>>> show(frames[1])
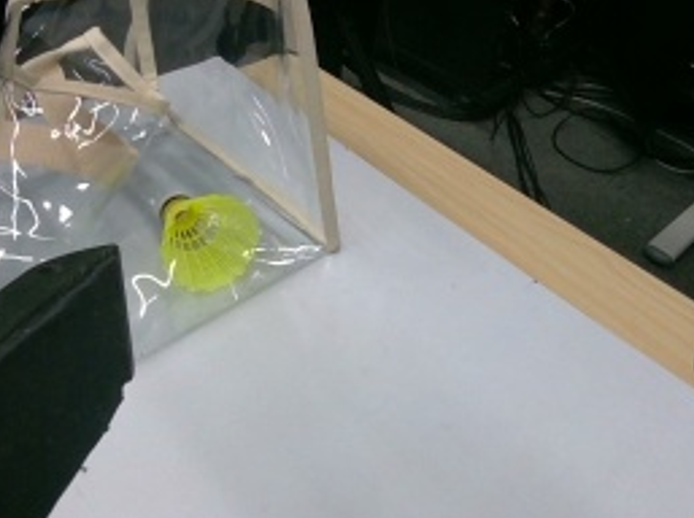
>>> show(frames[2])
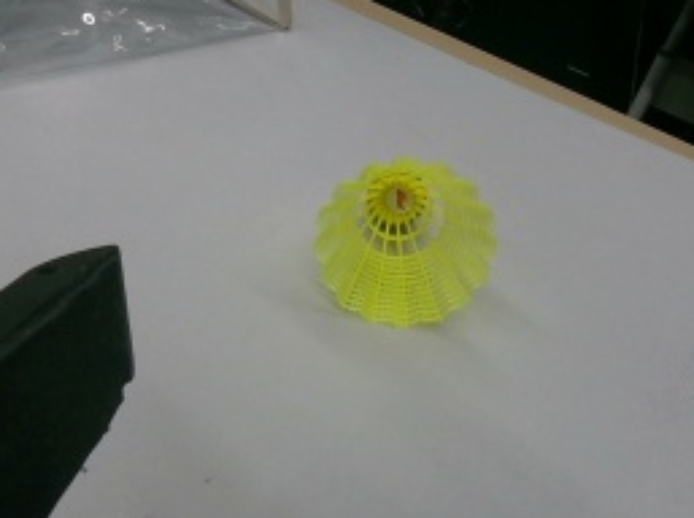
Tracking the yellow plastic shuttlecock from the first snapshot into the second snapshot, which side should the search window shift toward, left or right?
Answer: right
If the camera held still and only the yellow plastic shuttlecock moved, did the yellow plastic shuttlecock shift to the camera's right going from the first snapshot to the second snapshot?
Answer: yes
